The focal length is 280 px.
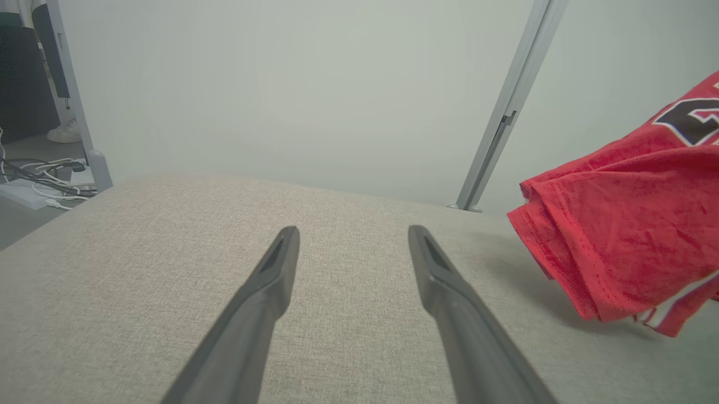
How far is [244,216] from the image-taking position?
327 millimetres

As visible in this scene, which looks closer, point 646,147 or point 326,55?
point 646,147

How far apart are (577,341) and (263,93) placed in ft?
2.17

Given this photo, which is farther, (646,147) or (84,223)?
(84,223)

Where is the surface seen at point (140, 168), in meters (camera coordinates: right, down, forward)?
(-0.559, -0.073, 0.699)

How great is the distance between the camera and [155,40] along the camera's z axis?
1.827 ft

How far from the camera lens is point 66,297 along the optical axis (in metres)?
0.20

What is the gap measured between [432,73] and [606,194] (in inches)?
18.44

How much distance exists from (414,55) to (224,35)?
1.305 feet

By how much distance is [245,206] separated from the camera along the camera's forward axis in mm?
348

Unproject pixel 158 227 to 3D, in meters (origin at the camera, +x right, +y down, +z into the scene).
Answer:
(-0.210, 0.032, 0.287)

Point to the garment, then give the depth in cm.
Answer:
(624, 225), 22.2 cm

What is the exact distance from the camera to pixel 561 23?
22.25 inches

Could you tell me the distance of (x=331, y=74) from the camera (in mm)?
605

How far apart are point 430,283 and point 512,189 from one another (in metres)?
0.79

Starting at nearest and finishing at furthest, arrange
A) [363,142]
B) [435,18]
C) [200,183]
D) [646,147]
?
[646,147] < [200,183] < [435,18] < [363,142]

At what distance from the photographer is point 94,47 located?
1.819 ft

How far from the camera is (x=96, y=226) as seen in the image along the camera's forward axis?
27.8 cm
